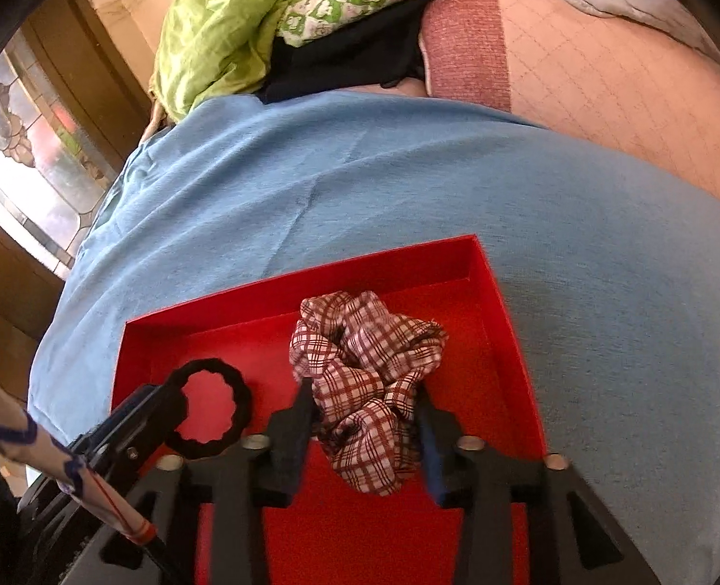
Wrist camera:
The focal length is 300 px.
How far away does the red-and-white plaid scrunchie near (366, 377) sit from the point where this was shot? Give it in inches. Roughly 4 in.
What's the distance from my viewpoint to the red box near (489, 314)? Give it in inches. Depth: 5 in.
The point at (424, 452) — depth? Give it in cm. Its depth is about 8 cm.
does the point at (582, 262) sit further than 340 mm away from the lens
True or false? false
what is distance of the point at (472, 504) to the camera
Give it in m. It's about 0.05 m away.
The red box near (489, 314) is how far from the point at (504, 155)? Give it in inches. Somewhere around 7 in.
